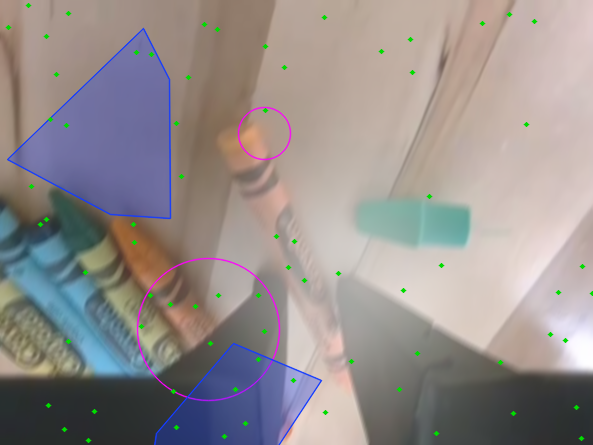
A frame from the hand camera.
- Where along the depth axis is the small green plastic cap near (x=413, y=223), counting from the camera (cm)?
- 9.1cm
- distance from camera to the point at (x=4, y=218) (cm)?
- 8.6cm
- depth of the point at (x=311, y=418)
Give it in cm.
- 14.0cm
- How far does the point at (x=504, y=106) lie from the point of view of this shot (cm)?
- 8.7cm
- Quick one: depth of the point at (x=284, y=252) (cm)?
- 9.5cm
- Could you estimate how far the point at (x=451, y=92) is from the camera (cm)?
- 8.4cm
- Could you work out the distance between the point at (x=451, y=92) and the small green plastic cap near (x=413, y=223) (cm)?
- 2.9cm
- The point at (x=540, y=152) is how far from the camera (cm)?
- 9.3cm
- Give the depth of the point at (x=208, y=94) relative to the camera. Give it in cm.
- 8.1cm
